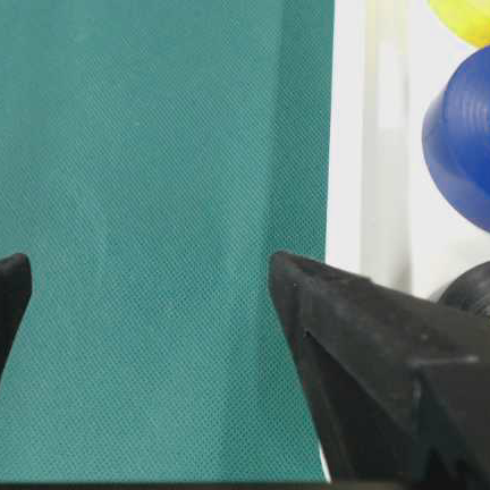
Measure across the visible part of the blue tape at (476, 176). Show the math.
Real size ≈ 6.0 cm
Edges: (471, 56), (471, 220)
Apparent size = 220 - 56 = 164 px
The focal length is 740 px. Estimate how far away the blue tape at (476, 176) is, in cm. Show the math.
Distance = focal length × real size / apparent size = 740 × 6.0 / 164 = 27.1 cm
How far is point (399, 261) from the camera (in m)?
0.26
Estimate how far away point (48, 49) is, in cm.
28.4
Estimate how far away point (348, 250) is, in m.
0.22
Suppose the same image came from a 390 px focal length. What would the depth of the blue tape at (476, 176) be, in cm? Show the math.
Distance = focal length × real size / apparent size = 390 × 6.0 / 164 = 14.3 cm
